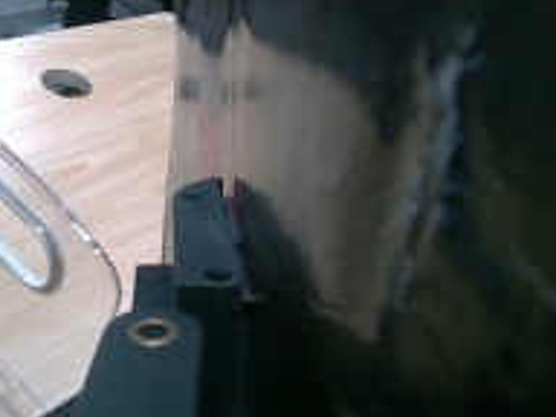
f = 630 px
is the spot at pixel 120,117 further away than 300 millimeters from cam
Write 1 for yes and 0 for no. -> 1
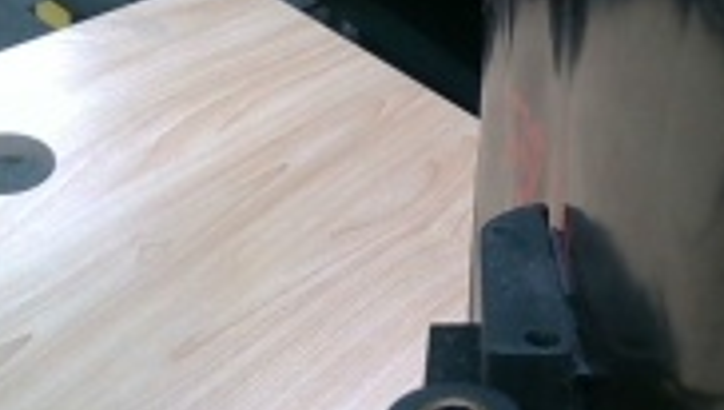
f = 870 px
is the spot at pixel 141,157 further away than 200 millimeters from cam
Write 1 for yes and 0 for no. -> 1
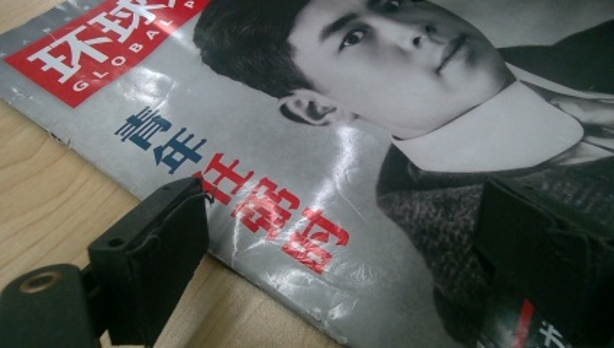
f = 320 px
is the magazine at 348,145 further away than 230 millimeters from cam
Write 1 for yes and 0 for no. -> 0
